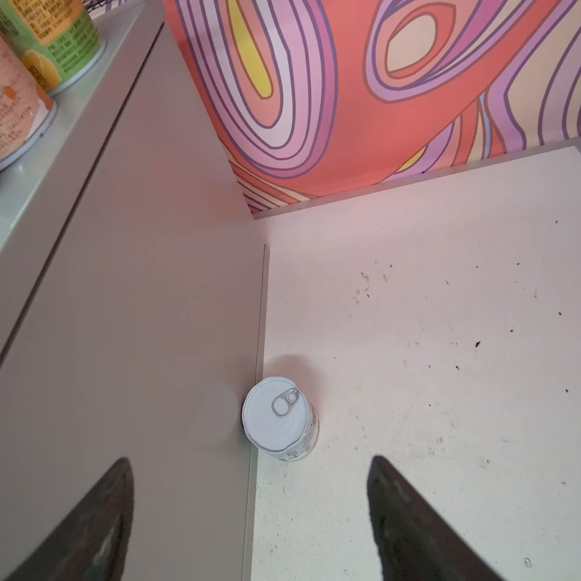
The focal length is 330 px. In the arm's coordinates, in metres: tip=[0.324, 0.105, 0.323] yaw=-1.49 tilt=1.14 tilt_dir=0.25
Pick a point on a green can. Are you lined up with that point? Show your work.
Green can: at (55, 39)
Going straight down, the gripper lands at: (349, 526)
Error right in the picture ≈ -0.099 m
Error up in the picture ≈ 0.227 m
Picture right, in the arm's axes = (cos(yaw), sin(yaw)) = (cos(-1.49), sin(-1.49)) = (0.081, -0.997)
Picture up, in the arm's axes = (-sin(yaw), cos(yaw)) = (0.997, 0.081)
Move = error right × picture right + error up × picture up = -0.099 × (0.081, -0.997) + 0.227 × (0.997, 0.081) = (0.218, 0.117) m
New position = tip + move = (0.324, 0.105) + (0.218, 0.117) = (0.542, 0.222) m
Distance to move = √(0.218² + 0.117²) = 0.247 m
Lined up (within 0.02 m)? 0.247 ≥ 0.02, so no
